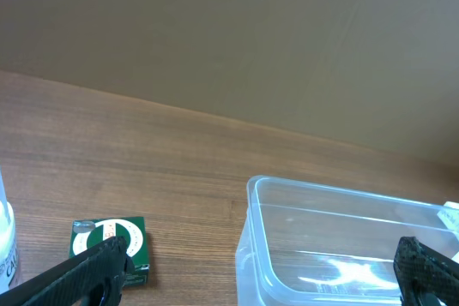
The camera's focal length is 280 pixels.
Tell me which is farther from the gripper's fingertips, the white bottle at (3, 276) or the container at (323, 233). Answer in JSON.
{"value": "container"}
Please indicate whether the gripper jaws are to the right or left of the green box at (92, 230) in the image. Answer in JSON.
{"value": "right"}
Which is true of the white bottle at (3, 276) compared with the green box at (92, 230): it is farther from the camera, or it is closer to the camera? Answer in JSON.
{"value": "closer"}
